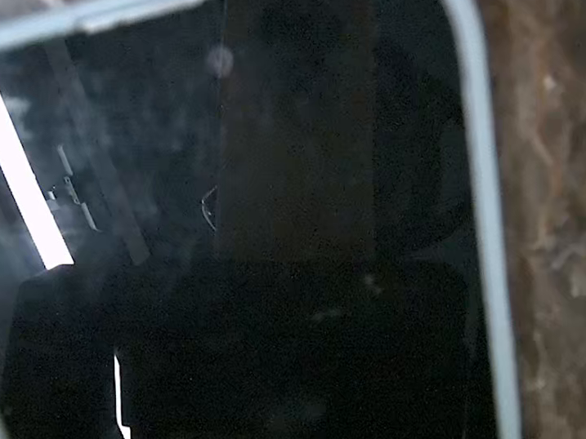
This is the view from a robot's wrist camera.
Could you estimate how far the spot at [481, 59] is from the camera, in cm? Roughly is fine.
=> 8 cm
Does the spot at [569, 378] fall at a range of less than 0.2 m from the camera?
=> yes
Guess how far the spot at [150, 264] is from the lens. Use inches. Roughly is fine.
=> 3 in
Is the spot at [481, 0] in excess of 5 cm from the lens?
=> yes
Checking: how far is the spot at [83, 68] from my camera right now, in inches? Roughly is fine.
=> 3 in
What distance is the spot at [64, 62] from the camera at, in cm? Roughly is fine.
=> 7 cm
